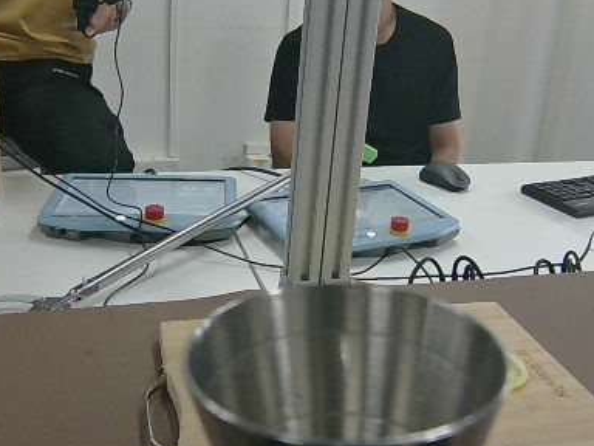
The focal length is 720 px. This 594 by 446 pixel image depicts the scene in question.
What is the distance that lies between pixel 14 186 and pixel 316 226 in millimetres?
757

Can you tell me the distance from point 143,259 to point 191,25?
1.691 m

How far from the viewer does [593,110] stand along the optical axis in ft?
8.112

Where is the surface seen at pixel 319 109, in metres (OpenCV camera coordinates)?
(0.020, -0.101, 0.637)

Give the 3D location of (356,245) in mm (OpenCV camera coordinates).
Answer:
(86, 32, 1042)

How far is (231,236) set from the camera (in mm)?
1100

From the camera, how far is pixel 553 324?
0.718 meters

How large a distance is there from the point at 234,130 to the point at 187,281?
69.15 inches

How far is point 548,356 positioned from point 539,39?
219.7cm

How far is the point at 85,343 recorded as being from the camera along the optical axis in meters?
0.622

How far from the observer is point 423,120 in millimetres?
1762

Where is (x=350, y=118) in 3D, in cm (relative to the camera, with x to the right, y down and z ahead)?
(4.8, -9.5, 65.1)

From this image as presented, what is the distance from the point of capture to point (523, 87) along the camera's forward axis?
8.732 ft

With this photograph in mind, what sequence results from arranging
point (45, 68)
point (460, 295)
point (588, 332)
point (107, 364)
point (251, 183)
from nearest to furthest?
point (107, 364) → point (588, 332) → point (460, 295) → point (251, 183) → point (45, 68)

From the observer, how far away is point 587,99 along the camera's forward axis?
2.485 m

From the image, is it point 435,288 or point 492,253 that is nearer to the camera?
point 435,288

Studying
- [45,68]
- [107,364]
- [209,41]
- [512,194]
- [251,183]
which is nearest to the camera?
[107,364]

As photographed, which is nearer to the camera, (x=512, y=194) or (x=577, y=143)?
(x=512, y=194)

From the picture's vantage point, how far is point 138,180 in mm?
1221

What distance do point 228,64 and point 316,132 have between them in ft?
6.562

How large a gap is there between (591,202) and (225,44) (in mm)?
1561

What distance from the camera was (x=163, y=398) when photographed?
1.808ft

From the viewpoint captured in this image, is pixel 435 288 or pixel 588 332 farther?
pixel 435 288
